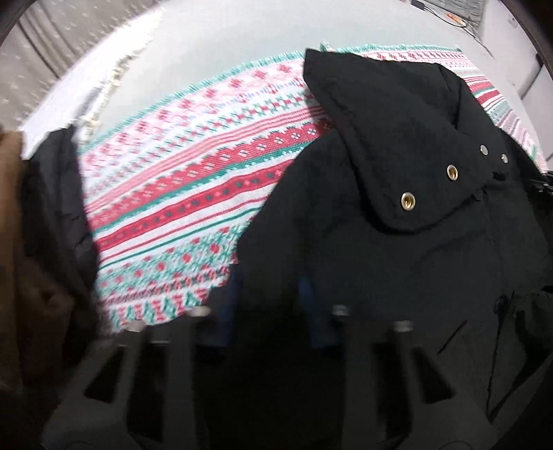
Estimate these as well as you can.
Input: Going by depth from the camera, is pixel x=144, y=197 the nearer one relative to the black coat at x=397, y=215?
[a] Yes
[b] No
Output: [b]
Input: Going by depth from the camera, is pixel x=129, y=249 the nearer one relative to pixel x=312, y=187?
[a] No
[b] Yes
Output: [a]
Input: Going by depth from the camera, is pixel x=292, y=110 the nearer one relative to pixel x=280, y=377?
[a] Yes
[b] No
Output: [b]
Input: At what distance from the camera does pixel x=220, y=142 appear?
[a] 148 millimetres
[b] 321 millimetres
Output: [a]
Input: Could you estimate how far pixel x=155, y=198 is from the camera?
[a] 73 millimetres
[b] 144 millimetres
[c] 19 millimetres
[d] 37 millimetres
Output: [b]
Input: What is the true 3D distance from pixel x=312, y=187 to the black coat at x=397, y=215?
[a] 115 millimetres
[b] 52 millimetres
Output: [b]
